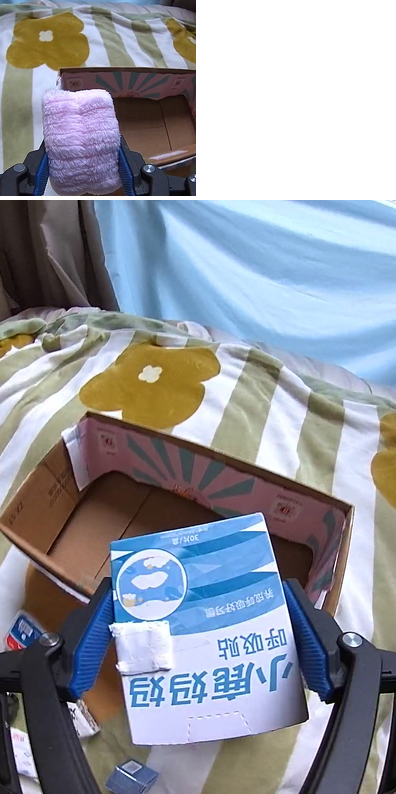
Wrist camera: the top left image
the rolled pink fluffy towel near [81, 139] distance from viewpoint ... 94 mm
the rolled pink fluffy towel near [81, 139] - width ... 48 mm
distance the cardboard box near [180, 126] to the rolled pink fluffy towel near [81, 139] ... 326 mm
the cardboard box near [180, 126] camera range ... 324 mm
